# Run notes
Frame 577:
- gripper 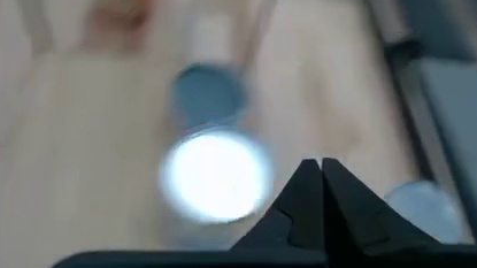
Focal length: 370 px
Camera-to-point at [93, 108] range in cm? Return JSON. {"result_cm": 41.5}
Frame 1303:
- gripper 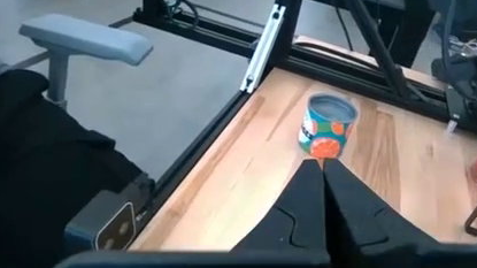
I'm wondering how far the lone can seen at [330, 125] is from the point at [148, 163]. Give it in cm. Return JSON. {"result_cm": 125.0}
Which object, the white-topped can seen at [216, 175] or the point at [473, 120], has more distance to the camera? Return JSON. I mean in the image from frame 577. {"result": "point at [473, 120]"}
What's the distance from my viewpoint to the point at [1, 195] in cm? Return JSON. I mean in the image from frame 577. {"result_cm": 35.3}
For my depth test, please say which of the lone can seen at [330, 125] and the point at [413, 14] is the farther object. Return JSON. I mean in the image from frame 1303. {"result": "point at [413, 14]"}
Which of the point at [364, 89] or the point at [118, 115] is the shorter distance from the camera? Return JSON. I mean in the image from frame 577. {"result": "point at [118, 115]"}
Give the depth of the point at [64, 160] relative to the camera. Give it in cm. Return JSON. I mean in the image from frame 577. {"result_cm": 37.9}
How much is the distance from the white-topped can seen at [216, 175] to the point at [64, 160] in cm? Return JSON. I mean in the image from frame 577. {"result_cm": 20.7}
